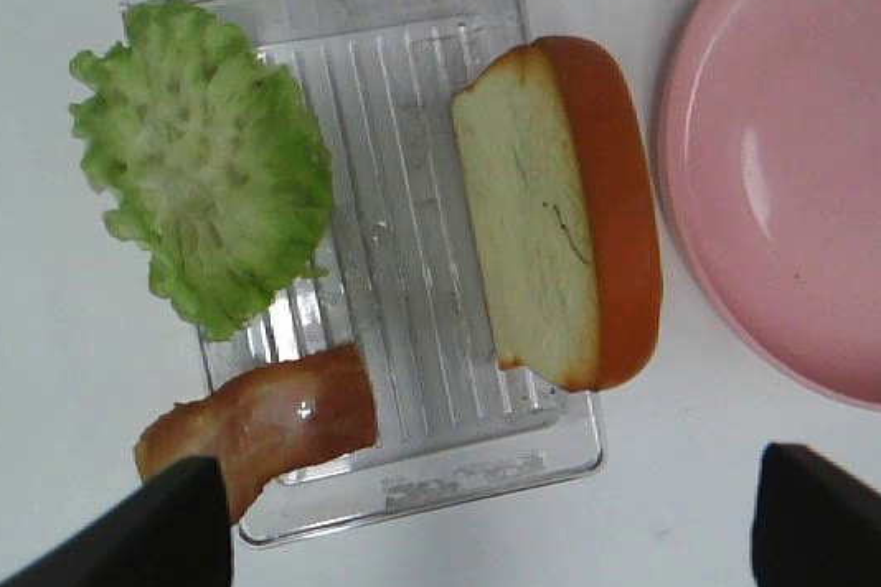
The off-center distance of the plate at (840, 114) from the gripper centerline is 15.1 centimetres to the right.
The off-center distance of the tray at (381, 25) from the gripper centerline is 3.8 centimetres to the left.
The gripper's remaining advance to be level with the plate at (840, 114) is 24.3 centimetres.
